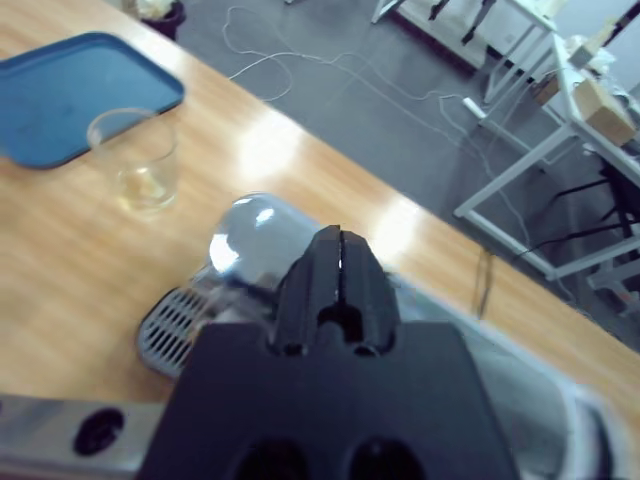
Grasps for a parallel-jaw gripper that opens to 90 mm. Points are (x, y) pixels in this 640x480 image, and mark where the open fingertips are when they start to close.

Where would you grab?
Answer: [[83, 154], [184, 153]]

